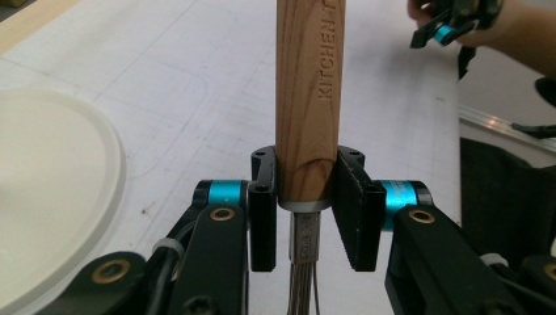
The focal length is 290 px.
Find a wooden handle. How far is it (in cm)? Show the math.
Location: (311, 19)
Opposite edges: (277, 105), (338, 105)
Apparent span = 338 − 277 = 61 px
Physical span ≈ 1.8 cm
Distance from the camera = focal length × physical span ÷ apparent span = 290 × 1.8 ÷ 61 = 8.6 cm
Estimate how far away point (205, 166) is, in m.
0.263
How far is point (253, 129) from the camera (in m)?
0.292
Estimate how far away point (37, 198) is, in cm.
22.0
